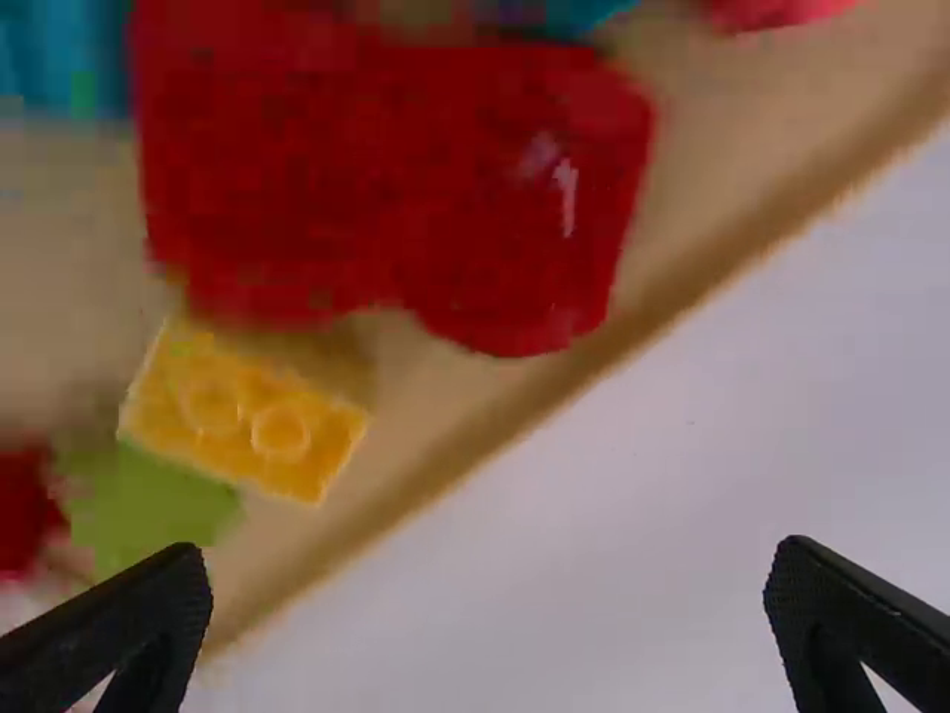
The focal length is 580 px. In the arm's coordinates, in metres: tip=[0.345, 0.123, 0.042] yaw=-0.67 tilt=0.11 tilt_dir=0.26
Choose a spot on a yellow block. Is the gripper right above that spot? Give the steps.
Yellow block: at (245, 415)
Where the gripper would land: (473, 402)
Error right in the picture: about -0.053 m
Error up in the picture: about 0.008 m (as if seen from straight overhead; perspective puts the point's pixel below the landing spot)
Picture right, in the arm's axes = (cos(yaw), sin(yaw)) = (cos(-0.67), sin(-0.67)) = (0.784, -0.621)
Picture up, in the arm's axes = (-sin(yaw), cos(yaw)) = (0.621, 0.784)
Move = error right * picture right + error up * picture up = -0.053 * (0.784, -0.621) + 0.008 * (0.621, 0.784) = (-0.037, 0.039) m
Target = tip + move = (0.345, 0.123) + (-0.037, 0.039) = (0.308, 0.162) m
Length of the move = sqrt((-0.037)^2 + 0.039^2) = 0.054 m
Lined up (within 0.02 m)? 0.054 >= 0.02, so no
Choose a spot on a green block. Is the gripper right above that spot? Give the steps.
Green block: at (141, 510)
Where the gripper would land: (473, 402)
Error right in the picture: about -0.082 m
Error up in the picture: about -0.016 m
Picture right, in the arm's axes = (cos(yaw), sin(yaw)) = (cos(-0.67), sin(-0.67)) = (0.784, -0.621)
Picture up, in the arm's axes = (-sin(yaw), cos(yaw)) = (0.621, 0.784)
Move = error right * picture right + error up * picture up = -0.082 * (0.784, -0.621) + (-0.016) * (0.621, 0.784) = (-0.074, 0.038) m
Target = tip + move = (0.345, 0.123) + (-0.074, 0.038) = (0.271, 0.161) m
Length of the move = sqrt((-0.074)^2 + 0.038^2) = 0.083 m
Lined up (within 0.02 m)? 0.083 >= 0.02, so no
